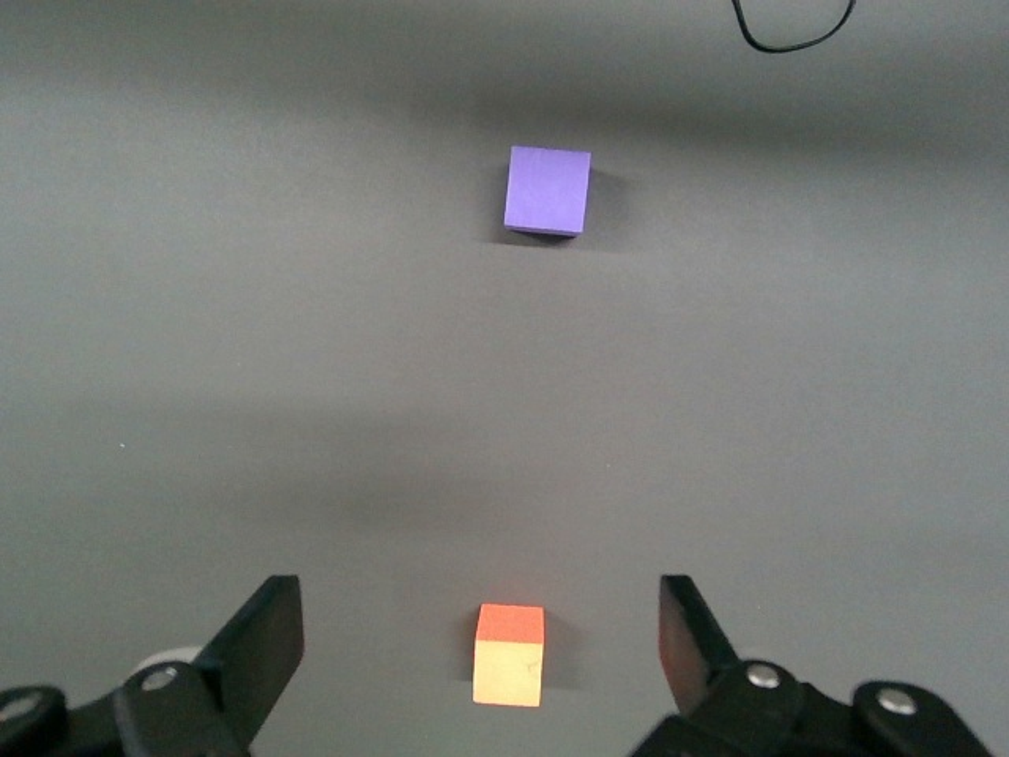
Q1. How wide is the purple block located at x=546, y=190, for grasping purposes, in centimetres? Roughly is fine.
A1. 6 centimetres

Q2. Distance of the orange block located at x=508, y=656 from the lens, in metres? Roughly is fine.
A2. 0.53 metres

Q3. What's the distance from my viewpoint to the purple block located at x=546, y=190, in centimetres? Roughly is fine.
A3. 47 centimetres

